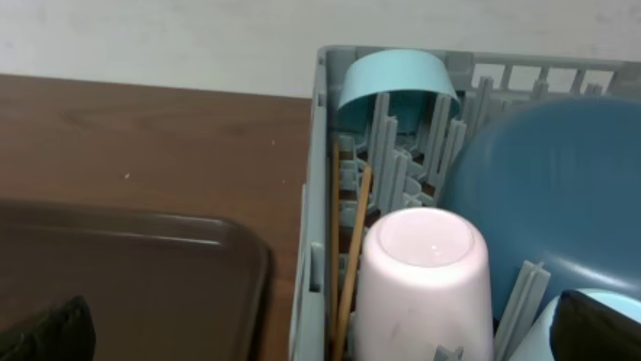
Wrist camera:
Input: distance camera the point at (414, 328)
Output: 0.206m.
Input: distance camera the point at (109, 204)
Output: 0.401m.
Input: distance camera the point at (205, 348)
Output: 0.286m.
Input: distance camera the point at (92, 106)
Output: 0.561m.
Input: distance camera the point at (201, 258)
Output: 0.351m.
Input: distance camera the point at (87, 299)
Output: 0.311m.
